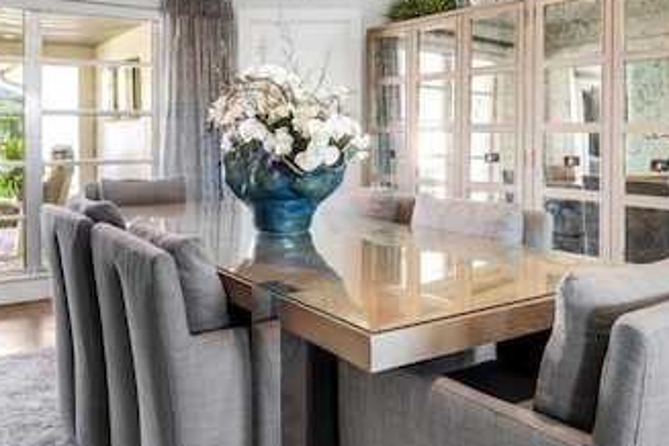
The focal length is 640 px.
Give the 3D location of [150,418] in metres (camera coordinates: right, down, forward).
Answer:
(-0.46, 0.48, 1.59)

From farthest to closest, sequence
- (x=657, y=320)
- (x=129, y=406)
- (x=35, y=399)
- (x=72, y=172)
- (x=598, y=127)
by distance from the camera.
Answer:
1. (x=72, y=172)
2. (x=598, y=127)
3. (x=35, y=399)
4. (x=129, y=406)
5. (x=657, y=320)

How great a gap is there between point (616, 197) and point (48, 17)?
3.83 meters

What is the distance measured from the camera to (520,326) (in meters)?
1.47

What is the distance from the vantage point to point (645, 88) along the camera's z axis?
10.8 feet

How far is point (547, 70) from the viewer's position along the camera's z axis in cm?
375

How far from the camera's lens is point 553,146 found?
3.78 m

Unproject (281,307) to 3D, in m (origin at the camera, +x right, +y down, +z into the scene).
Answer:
(-0.12, 0.19, 1.45)

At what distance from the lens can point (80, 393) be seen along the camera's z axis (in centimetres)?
212

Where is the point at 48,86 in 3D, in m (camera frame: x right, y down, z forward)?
(-2.10, -0.99, 4.42)

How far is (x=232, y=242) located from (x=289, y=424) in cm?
74

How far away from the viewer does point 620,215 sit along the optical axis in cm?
345

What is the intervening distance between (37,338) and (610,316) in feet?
10.8

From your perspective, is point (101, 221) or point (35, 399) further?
point (35, 399)

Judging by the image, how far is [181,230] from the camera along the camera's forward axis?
2466mm

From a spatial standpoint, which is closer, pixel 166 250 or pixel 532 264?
pixel 166 250

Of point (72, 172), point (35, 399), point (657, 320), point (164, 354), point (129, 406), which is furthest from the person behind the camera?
point (72, 172)

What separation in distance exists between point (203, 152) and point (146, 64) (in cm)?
83

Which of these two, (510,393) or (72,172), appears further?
(72,172)

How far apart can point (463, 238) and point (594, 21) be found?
1.84 metres

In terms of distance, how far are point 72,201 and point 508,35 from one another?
2740 mm

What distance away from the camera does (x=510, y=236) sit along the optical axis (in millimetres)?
2288

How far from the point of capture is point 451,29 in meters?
4.31
